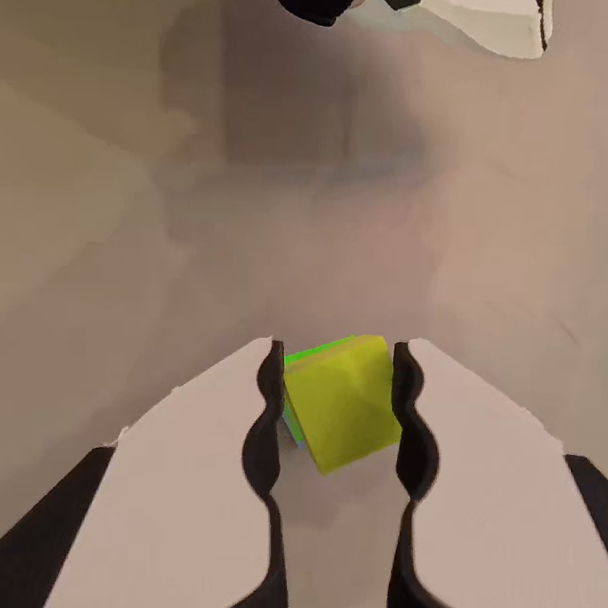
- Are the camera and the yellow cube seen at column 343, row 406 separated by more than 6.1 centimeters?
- yes
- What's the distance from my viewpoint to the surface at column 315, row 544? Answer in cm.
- 20.4 centimeters
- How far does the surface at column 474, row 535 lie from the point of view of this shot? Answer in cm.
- 7.3 centimeters
